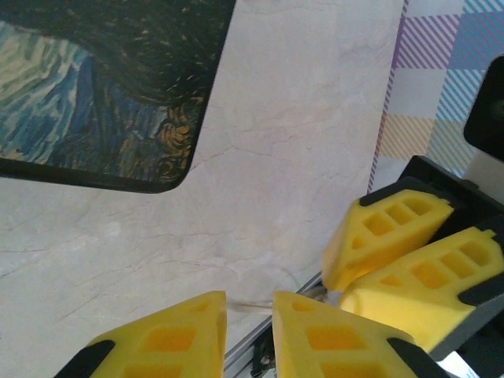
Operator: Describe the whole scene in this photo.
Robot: A pale, marble-like surface is seen up close, with a dark-edged object bearing a swirling blue and yellow painted design at the upper left. Yellow gripper fingers with recessed pads show at the bottom, and another pair of yellow fingers with black parts is at the right. A checked, striped pastel material runs along the upper right.
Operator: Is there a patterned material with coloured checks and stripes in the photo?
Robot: Yes, there is.
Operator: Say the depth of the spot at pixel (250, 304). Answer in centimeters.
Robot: 36.3
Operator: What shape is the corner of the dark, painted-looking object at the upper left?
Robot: Its corner is rounded.
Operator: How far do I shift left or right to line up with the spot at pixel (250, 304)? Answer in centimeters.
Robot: right by 0.4
